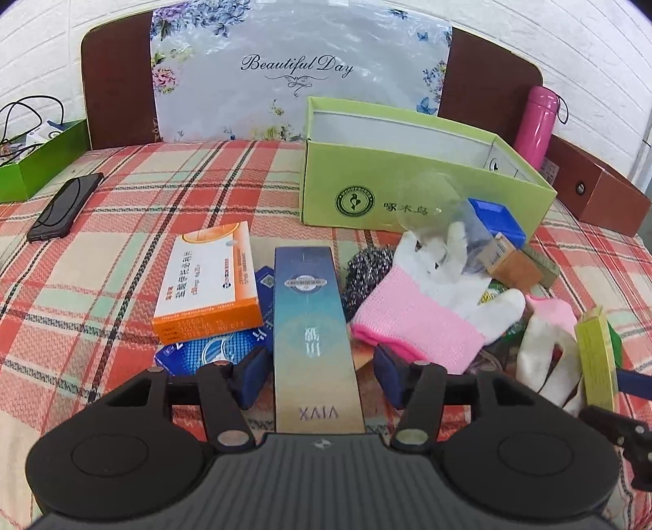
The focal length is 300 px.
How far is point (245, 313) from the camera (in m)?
0.168
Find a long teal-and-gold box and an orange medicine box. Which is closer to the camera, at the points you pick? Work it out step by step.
Long teal-and-gold box: at (313, 326), depth ≈ 14.3 cm
Orange medicine box: at (207, 281), depth ≈ 18.3 cm
Depths: 14.3 < 18.3
Answer: long teal-and-gold box
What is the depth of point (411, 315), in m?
0.176
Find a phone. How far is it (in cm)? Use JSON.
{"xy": [65, 204], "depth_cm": 28.0}
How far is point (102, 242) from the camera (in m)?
0.250
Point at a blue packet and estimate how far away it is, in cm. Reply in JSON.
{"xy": [204, 350], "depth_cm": 16.4}
